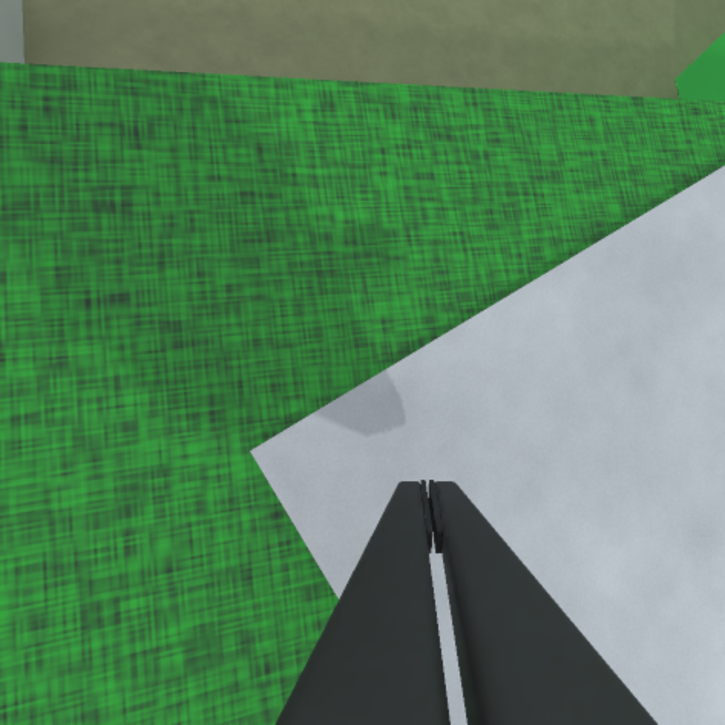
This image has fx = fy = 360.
left-right and up-down from the gripper's centerline to the spot at pixel (307, 445): 3.8 cm to the left, then 0.6 cm up.
shift to point the jaws at the spot at pixel (540, 150): 5.3 cm to the right, then 10.6 cm up.
fingertip offset to the spot at pixel (8, 127): 13.5 cm to the left, then 10.3 cm up, then 4.5 cm forward.
